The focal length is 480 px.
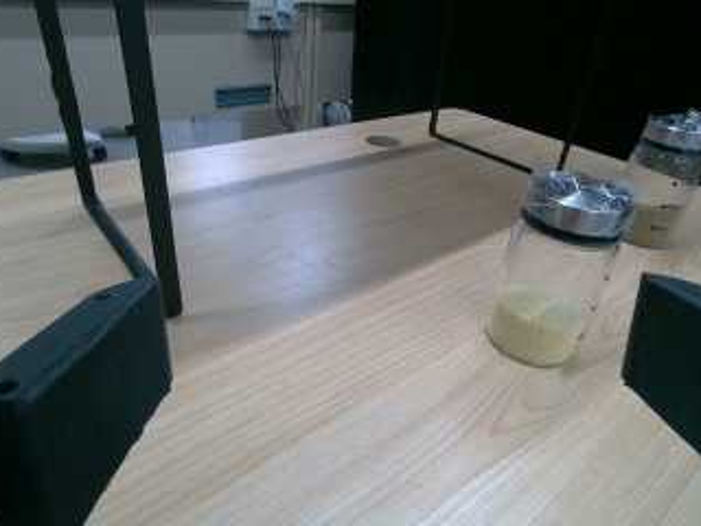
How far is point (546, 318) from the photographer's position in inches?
12.42

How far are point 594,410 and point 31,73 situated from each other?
162.0cm

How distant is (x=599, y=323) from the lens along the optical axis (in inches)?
14.91

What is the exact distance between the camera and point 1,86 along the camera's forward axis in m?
1.307

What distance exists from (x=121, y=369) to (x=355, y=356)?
261 millimetres

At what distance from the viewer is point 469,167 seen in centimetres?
66.1

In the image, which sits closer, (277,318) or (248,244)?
(277,318)

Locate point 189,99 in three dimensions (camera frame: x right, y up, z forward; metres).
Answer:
(-0.563, 0.570, 1.645)

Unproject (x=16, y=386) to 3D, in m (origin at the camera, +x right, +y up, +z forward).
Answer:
(-0.041, -0.015, 0.057)

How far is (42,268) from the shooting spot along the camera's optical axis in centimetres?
38.6

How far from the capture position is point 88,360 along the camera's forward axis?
0.065 metres

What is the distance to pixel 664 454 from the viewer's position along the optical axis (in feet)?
0.898

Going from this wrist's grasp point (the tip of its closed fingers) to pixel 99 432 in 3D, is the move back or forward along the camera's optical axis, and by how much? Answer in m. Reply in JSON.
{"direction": "back", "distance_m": 0.045}

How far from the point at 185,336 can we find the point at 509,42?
135.5 cm

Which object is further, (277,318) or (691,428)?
(277,318)

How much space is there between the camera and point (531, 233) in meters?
0.305

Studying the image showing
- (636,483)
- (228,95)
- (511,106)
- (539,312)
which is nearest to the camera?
(636,483)

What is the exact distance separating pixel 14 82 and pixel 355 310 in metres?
1.459

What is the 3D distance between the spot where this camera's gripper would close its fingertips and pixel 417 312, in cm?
26.7

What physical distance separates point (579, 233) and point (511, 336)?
0.284 feet

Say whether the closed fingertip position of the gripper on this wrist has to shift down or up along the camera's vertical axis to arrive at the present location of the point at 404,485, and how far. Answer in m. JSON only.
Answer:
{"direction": "down", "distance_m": 0.108}

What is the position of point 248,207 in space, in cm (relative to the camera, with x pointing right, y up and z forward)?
(-11.0, 6.0, 51.3)

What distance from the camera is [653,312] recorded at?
87 mm

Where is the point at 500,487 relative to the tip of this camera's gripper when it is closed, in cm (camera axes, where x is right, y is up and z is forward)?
(7.0, -11.1, 13.6)

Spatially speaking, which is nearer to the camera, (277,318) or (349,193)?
(277,318)

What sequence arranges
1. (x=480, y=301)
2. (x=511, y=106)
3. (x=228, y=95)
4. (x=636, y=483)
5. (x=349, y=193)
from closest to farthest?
(x=636, y=483) < (x=480, y=301) < (x=349, y=193) < (x=511, y=106) < (x=228, y=95)

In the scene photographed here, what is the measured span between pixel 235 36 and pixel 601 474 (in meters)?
1.717
